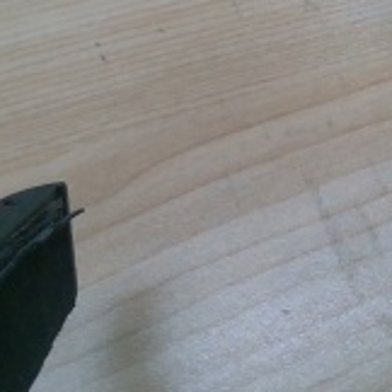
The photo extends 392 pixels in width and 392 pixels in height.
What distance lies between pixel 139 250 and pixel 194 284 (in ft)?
0.06

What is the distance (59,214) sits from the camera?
0.09 metres

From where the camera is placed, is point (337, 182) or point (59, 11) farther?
point (59, 11)

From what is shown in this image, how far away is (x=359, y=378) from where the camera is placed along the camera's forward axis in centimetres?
11.3

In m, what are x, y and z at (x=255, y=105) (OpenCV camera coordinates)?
(0.017, -0.025, 0.145)

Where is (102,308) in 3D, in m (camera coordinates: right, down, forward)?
(-0.022, 0.026, 0.128)

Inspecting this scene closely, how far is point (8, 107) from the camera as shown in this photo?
0.15 metres

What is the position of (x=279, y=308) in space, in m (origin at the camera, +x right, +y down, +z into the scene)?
(0.020, 0.026, 0.122)

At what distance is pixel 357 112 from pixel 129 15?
0.08 m

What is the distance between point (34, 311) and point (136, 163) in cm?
6.5

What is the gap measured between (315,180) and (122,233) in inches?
2.01

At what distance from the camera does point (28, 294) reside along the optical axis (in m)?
0.08

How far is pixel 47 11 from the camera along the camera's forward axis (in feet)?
0.55

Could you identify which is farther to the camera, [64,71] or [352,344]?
[64,71]

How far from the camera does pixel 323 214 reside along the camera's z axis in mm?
129

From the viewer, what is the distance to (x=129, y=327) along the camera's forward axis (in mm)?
125

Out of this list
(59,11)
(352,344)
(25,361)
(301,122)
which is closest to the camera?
(25,361)

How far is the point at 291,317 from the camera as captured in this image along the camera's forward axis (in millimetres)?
120

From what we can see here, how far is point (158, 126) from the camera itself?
14.6 centimetres

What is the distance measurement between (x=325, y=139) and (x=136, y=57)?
6.1 cm

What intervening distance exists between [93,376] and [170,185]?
4.9cm

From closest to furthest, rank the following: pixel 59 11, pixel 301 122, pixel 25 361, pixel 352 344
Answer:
1. pixel 25 361
2. pixel 352 344
3. pixel 301 122
4. pixel 59 11

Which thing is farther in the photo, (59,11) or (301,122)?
(59,11)
